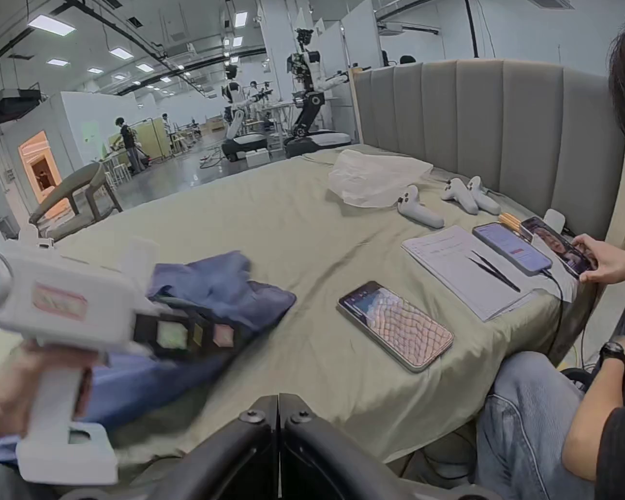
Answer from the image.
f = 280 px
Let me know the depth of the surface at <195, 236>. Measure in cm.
64.3 cm

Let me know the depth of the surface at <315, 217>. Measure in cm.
62.9 cm

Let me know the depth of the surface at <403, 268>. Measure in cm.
42.4 cm

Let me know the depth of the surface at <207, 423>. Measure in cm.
23.4 cm

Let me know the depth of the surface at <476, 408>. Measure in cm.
28.3 cm

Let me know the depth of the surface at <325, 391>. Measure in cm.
26.1 cm

